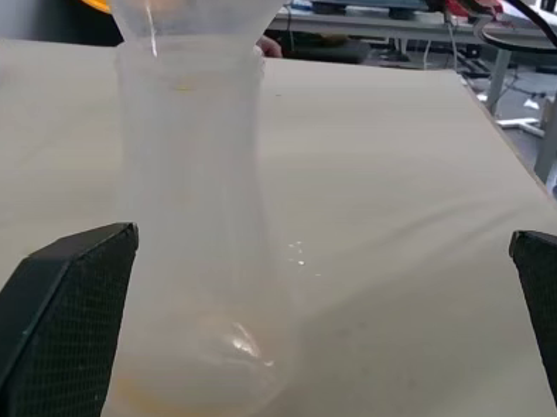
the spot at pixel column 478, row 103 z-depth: 65 cm
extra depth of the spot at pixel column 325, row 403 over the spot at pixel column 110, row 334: 13 cm
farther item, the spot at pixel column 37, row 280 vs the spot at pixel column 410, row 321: The spot at pixel column 410, row 321
